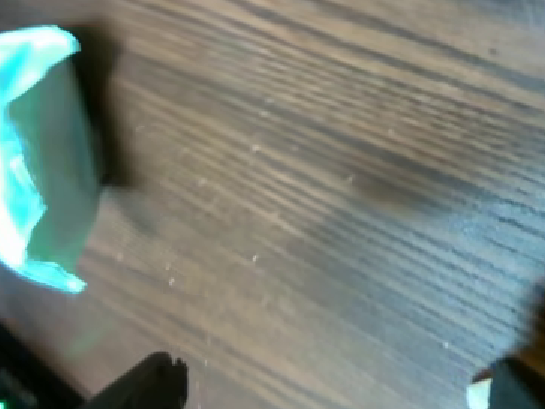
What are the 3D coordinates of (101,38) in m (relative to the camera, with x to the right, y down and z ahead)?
(-0.046, -0.046, 0.141)

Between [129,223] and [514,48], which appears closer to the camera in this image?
[514,48]

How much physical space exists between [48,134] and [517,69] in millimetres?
120

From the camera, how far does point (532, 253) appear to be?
8.2 centimetres

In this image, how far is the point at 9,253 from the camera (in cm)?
15.0

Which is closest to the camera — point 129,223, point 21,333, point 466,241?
point 466,241

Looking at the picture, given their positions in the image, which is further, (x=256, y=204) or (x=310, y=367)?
(x=310, y=367)

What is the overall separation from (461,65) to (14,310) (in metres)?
0.38

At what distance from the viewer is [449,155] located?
3.33 inches

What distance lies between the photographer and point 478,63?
0.07 metres

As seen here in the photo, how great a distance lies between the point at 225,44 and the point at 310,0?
2.7 centimetres

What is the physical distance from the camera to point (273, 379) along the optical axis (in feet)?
0.56

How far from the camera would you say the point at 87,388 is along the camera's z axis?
0.35m

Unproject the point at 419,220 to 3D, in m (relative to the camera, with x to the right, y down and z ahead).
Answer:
(0.030, 0.003, 0.096)

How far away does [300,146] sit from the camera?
109 mm

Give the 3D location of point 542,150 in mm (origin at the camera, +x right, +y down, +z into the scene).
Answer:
(44, -9, 73)

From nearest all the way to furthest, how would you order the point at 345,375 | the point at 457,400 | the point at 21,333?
the point at 457,400 < the point at 345,375 < the point at 21,333

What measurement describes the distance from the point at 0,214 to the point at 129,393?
0.289 feet

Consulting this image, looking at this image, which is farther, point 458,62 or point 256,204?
point 256,204

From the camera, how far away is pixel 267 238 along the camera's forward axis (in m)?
0.13

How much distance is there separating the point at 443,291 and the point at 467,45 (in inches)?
2.06

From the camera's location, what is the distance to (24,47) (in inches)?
5.26

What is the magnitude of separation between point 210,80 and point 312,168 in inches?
1.31
